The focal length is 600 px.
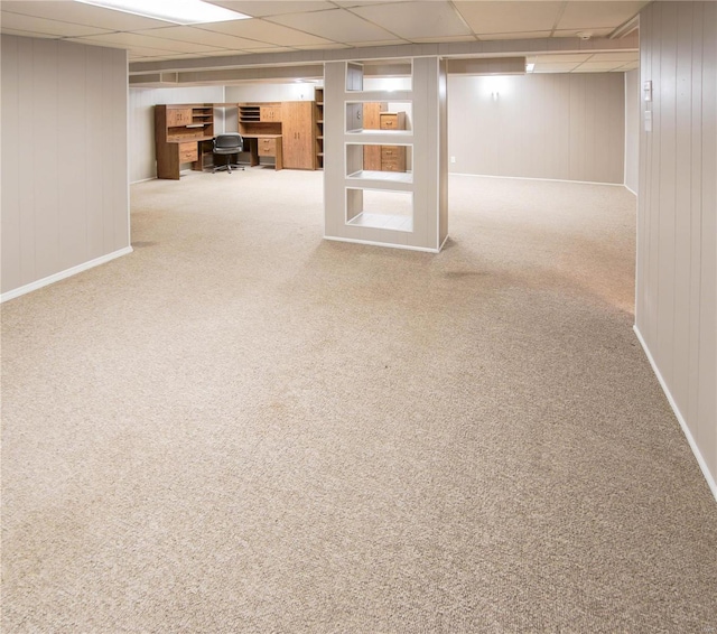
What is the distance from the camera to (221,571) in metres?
1.76

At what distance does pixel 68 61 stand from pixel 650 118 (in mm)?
4098

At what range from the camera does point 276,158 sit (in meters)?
12.4

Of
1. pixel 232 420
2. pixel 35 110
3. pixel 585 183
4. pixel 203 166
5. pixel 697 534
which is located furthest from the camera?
pixel 203 166

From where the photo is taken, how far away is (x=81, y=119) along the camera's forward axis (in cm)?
478

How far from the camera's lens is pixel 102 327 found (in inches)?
148

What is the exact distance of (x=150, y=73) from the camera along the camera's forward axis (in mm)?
7602

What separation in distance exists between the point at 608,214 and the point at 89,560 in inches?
292

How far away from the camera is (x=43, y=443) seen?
2443mm

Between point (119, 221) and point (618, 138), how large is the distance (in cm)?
848

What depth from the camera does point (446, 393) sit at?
2.90 meters

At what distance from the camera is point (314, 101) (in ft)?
40.2

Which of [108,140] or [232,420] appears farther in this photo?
[108,140]

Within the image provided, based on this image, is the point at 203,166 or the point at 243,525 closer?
the point at 243,525

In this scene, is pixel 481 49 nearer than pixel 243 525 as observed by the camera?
No

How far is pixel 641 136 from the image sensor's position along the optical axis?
363 cm

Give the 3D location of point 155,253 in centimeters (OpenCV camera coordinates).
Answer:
(-189, -59, 558)

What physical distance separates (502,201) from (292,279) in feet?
16.2

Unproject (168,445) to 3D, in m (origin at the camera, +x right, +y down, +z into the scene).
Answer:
(-0.77, 0.52, 2.44)

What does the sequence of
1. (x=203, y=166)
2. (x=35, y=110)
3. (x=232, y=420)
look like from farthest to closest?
(x=203, y=166)
(x=35, y=110)
(x=232, y=420)

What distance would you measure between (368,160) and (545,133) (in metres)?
3.40

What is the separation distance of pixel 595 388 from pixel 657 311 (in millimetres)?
556

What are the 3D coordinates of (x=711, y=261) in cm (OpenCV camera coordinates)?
(125, -20, 213)
